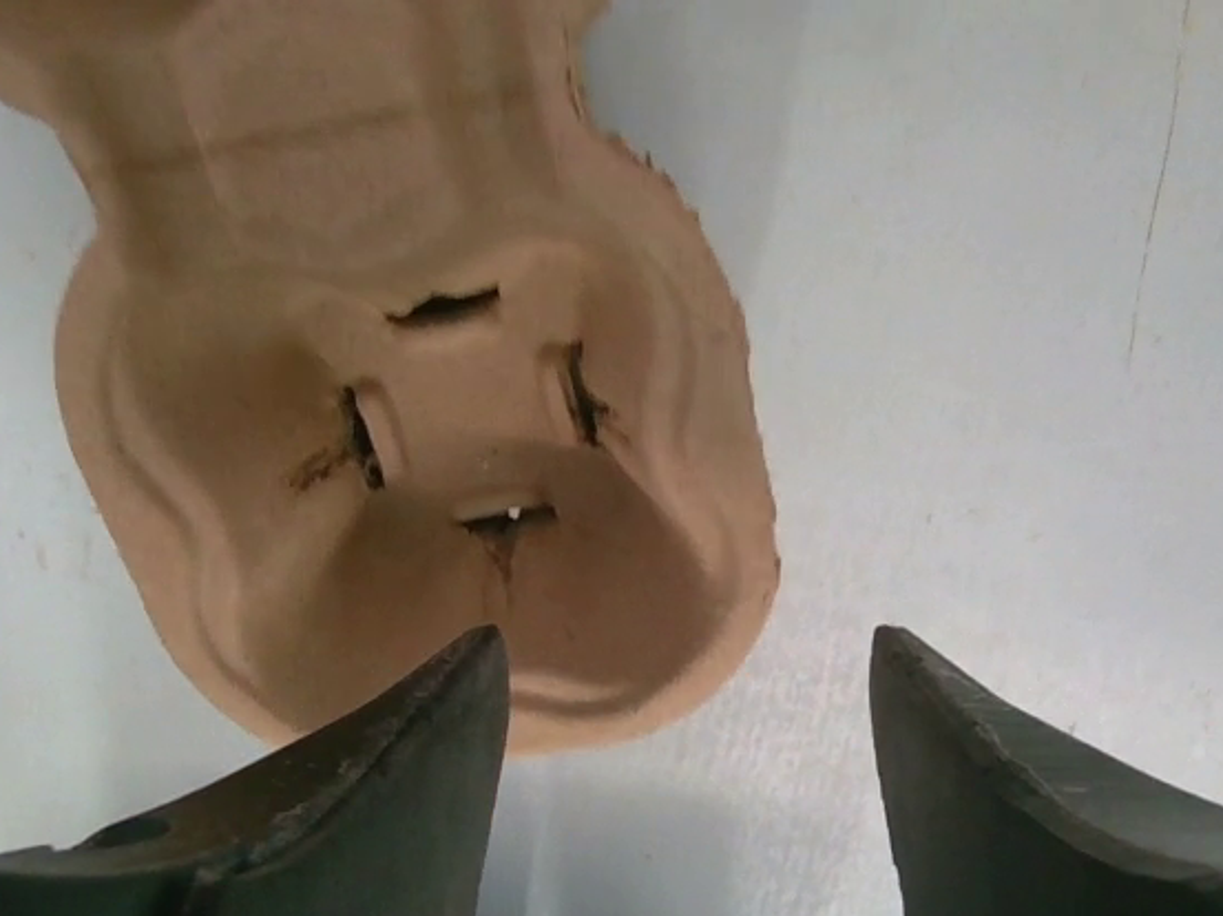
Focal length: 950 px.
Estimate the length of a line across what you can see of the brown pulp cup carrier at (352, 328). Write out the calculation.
True size ≈ 9.6 cm
Endpoints: (71, 448), (674, 192)
Size in pixels = sqrt((674 - 71)^2 + (448 - 192)^2) = 655 px
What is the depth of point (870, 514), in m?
0.242
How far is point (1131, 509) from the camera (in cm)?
24.5
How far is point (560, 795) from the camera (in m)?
0.274
